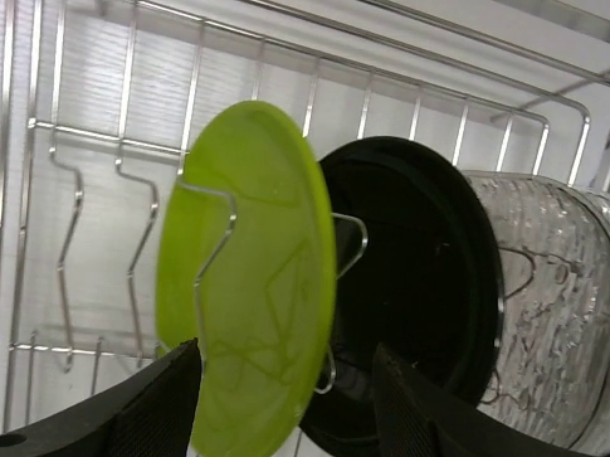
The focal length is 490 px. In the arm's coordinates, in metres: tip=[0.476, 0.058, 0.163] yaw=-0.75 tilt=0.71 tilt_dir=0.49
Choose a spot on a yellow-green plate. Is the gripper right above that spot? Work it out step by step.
Yellow-green plate: pixel (243, 280)
Spot straight below the gripper: (263, 323)
Gap right in the image ≈ -0.004 m
Gap up in the image ≈ 0.013 m
Image right, in the arm's axes = (cos(yaw), sin(yaw)) = (cos(-0.75), sin(-0.75)) = (0.732, -0.682)
Image up, in the arm's axes = (-sin(yaw), cos(yaw)) = (0.682, 0.732)
Move = gap right * image right + gap up * image up = -0.004 * (0.732, -0.682) + 0.013 * (0.682, 0.732) = (0.006, 0.012) m
Goal = tip + move = (0.476, 0.058) + (0.006, 0.012) = (0.482, 0.070) m
Distance to move = sqrt(0.006^2 + 0.012^2) = 0.013 m
Lined up (within 0.02 m)? 0.013 < 0.02, so yes
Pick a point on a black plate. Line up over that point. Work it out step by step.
Black plate: pixel (420, 306)
Spot straight below the gripper: (263, 323)
Gap right in the image ≈ 0.067 m
Gap up in the image ≈ 0.001 m
Image right, in the arm's axes = (cos(yaw), sin(yaw)) = (cos(-0.75), sin(-0.75)) = (0.732, -0.682)
Image up, in the arm's axes = (-sin(yaw), cos(yaw)) = (0.682, 0.732)
Move = gap right * image right + gap up * image up = 0.067 * (0.732, -0.682) + 0.001 * (0.682, 0.732) = (0.050, -0.045) m
Goal = tip + move = (0.476, 0.058) + (0.050, -0.045) = (0.526, 0.013) m
Distance to move = sqrt(0.050^2 + (-0.045)^2) = 0.067 m
Lined up before the move (within 0.02 m)? 0.067 >= 0.02, so no
